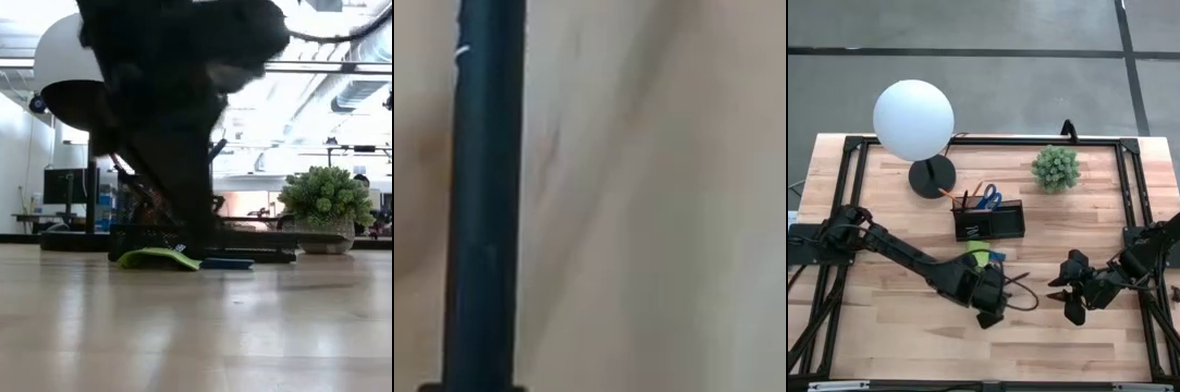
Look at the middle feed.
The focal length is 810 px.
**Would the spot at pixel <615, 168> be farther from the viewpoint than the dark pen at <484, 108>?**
yes

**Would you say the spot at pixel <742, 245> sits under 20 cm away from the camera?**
yes

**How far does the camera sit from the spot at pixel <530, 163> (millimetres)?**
145 mm

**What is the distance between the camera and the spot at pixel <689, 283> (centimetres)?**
14.8 cm

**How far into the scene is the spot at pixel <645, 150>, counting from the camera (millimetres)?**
150 mm

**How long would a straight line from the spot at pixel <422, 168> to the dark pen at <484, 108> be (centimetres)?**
3.9 cm

